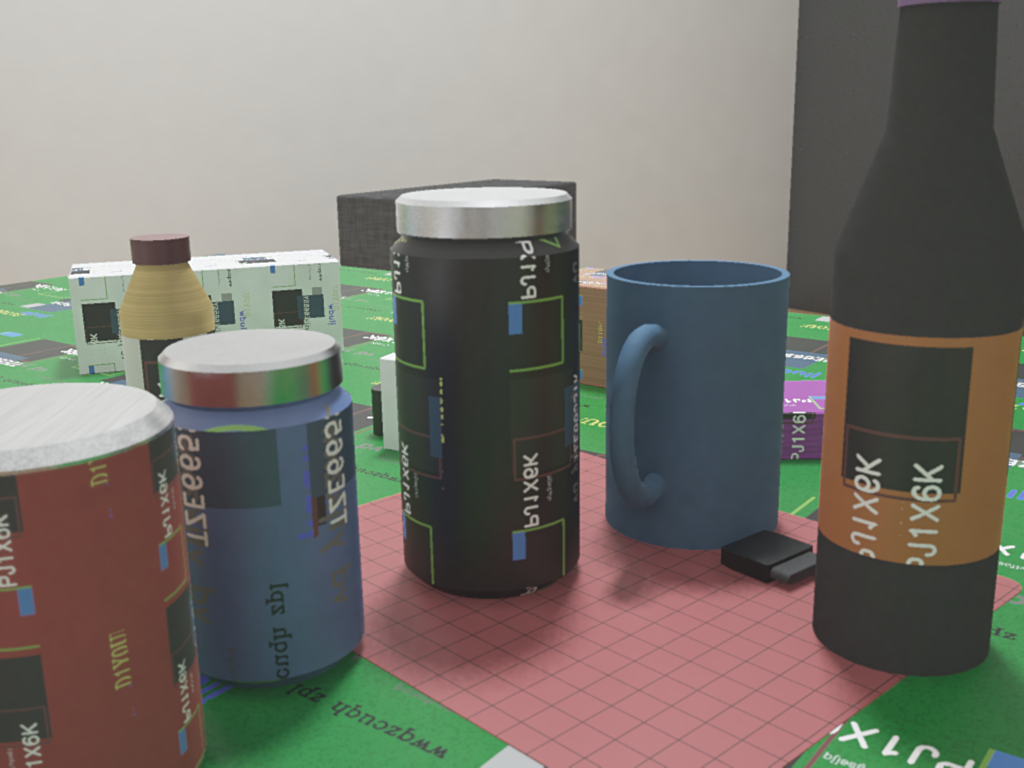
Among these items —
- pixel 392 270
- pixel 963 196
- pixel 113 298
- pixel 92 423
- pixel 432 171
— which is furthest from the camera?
pixel 432 171

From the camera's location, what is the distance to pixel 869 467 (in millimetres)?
351

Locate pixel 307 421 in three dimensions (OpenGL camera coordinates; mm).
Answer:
(-64, -12, -339)

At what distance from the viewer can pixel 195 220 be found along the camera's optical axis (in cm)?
271.1

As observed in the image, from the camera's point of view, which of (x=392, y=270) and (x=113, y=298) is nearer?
(x=392, y=270)

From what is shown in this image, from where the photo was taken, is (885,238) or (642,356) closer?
(885,238)

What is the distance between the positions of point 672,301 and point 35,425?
25.3cm

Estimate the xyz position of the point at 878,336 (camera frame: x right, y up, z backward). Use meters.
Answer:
(0.115, 0.015, -0.340)

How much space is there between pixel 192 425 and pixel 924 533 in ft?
0.769

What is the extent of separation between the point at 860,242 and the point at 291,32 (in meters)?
2.669

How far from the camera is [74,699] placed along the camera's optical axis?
27.1 cm

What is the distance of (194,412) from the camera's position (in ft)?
1.106

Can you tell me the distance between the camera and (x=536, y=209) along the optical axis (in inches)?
15.24

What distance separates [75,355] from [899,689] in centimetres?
70.5

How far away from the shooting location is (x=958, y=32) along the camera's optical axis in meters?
0.323

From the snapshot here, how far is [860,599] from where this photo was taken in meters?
0.362

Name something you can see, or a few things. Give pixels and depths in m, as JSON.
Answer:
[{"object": "mug", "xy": [694, 400], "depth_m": 0.448}]

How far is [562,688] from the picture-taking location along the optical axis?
0.356 meters
